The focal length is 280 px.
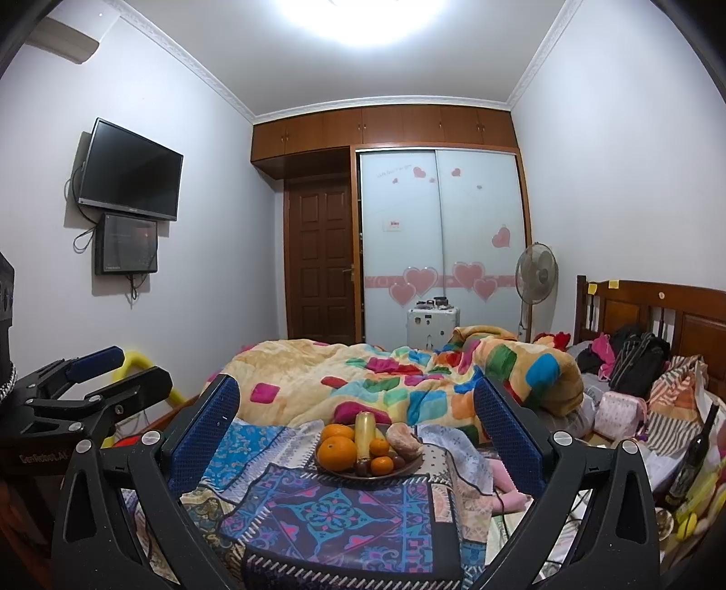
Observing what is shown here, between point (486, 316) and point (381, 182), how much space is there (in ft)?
4.745

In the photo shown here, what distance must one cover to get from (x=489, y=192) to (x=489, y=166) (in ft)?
0.813

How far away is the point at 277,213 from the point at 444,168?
190.1 centimetres

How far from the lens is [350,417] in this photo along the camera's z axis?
2.233 feet

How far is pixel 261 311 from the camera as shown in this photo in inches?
108.43

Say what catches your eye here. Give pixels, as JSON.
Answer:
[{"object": "dark bottle", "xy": [692, 454]}]

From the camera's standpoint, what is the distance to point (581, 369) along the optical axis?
1.039m

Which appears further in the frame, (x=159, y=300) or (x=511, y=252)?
(x=511, y=252)

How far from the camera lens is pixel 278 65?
5.053ft

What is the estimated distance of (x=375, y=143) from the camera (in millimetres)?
2196

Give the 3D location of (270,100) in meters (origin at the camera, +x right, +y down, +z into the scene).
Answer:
(-0.782, -1.875, 2.044)

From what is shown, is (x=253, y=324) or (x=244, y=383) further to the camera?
(x=253, y=324)

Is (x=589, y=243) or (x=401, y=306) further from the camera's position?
(x=401, y=306)

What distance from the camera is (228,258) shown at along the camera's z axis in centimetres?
214.9

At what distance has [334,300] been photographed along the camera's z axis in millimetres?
3022

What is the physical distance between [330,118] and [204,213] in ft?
4.766

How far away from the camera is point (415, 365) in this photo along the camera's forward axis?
3.977 feet

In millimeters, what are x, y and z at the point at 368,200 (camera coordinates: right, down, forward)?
(122, -868, 2315)
